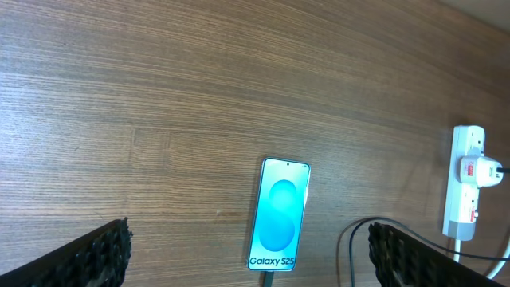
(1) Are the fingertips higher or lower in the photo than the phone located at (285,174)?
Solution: The fingertips are lower in the photo.
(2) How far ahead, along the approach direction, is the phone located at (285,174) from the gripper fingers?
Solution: Something like 22.0cm.
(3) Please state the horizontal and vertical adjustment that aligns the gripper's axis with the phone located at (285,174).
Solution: Move the gripper 4.0cm right and 11.4cm down.
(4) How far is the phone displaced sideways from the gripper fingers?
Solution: Around 4.0cm right.
